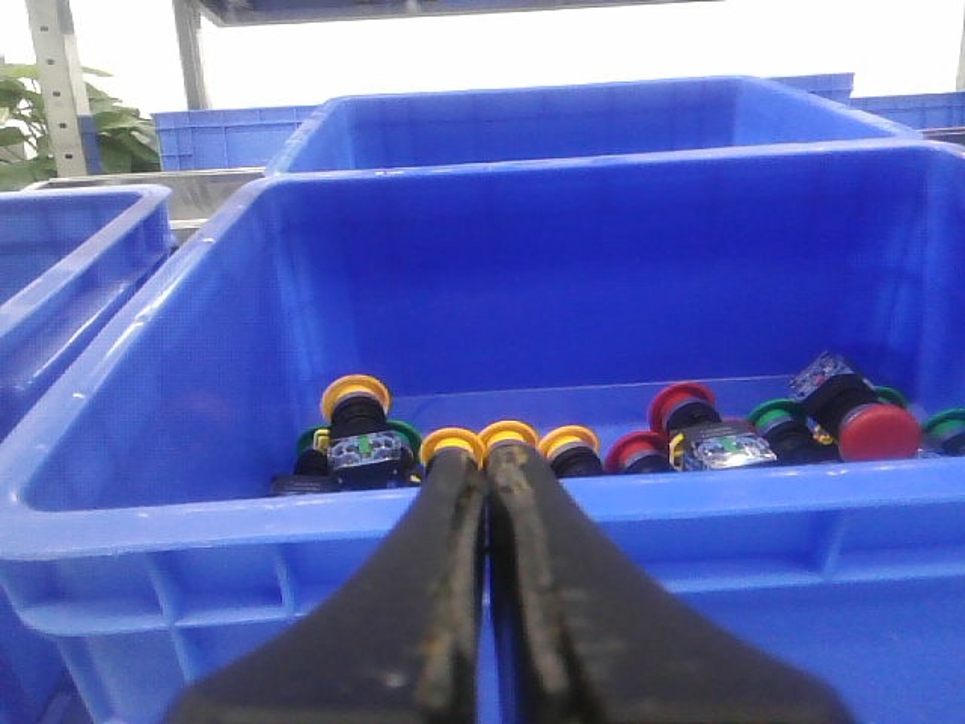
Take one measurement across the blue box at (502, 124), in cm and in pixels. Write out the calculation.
Physical size ≈ 42.4 cm
Edge pixels: (292, 136), (842, 107)
Size in pixels = √((842 - 292)² + (136 - 107)²) = 551 px
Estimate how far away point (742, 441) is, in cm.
36.4
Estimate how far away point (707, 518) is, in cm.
17.5
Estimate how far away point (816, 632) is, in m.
0.200
